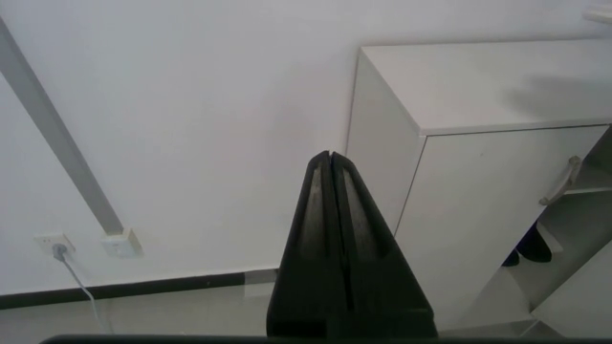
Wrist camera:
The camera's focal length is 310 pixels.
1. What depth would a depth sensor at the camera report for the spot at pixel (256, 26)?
44.8 cm.
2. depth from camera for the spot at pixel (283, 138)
56.9 cm.
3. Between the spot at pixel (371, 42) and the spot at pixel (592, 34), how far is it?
41.7 cm.
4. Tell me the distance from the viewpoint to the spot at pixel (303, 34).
46.5 cm.
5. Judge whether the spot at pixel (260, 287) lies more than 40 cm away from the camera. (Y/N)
Y.
